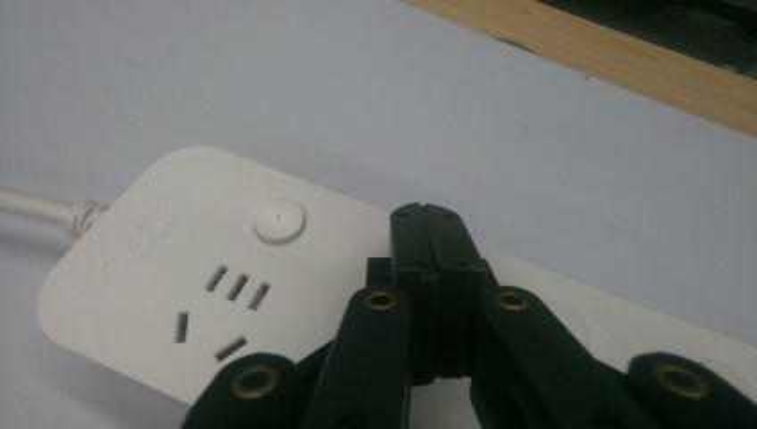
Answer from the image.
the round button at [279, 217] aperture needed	0.014 meters.
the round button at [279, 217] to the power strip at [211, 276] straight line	0.024 meters.
